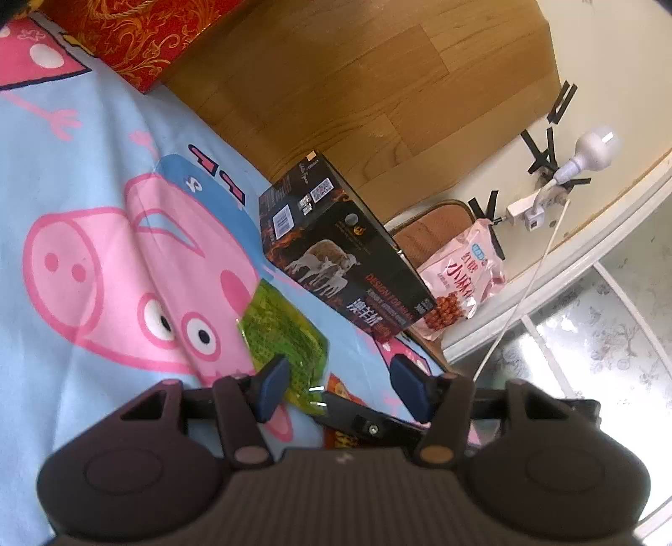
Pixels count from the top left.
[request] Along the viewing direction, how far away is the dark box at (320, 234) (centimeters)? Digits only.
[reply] 24.1
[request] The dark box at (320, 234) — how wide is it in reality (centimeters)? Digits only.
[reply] 8.5
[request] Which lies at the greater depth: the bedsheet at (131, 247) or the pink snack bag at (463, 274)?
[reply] pink snack bag
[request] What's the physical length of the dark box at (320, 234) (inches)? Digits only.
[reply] 8.3
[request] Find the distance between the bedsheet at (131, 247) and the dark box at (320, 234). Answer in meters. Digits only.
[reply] 0.148
